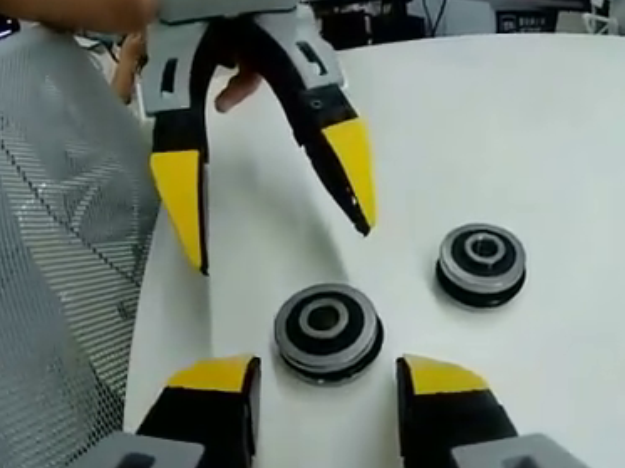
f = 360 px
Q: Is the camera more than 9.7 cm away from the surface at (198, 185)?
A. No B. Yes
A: B.
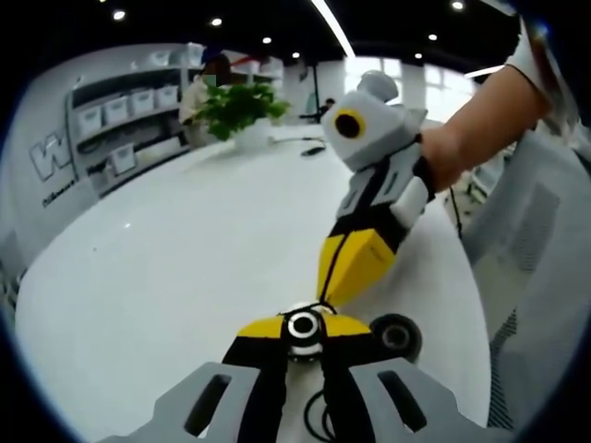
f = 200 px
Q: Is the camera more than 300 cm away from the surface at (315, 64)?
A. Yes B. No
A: B.
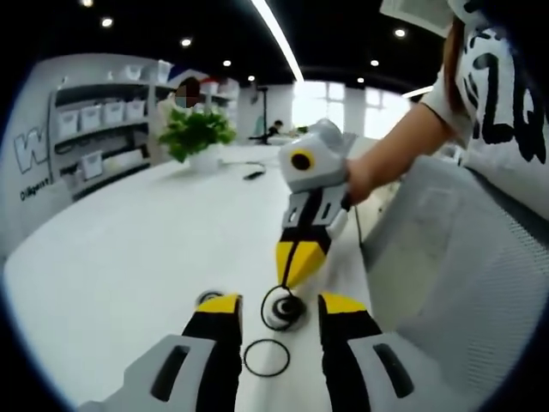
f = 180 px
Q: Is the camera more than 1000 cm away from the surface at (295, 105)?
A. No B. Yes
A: A.
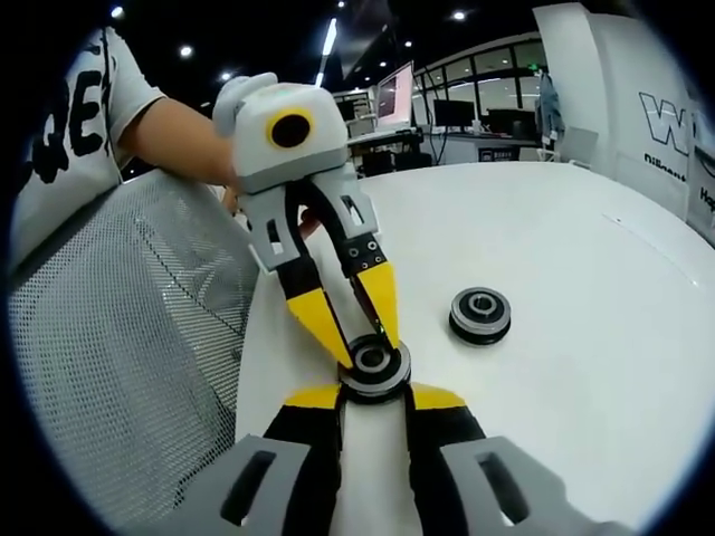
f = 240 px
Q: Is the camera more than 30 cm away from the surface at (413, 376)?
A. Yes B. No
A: B.
